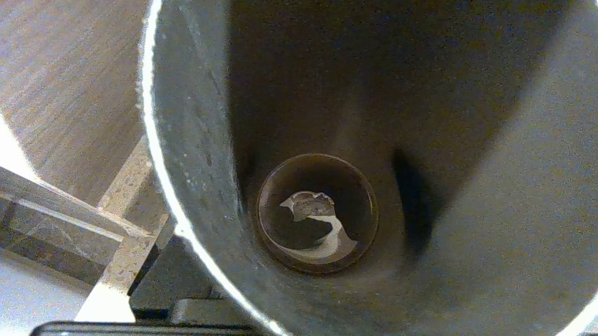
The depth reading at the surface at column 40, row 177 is 14 cm.
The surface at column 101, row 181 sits 18 cm from the camera.
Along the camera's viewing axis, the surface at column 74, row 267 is 48 cm out.
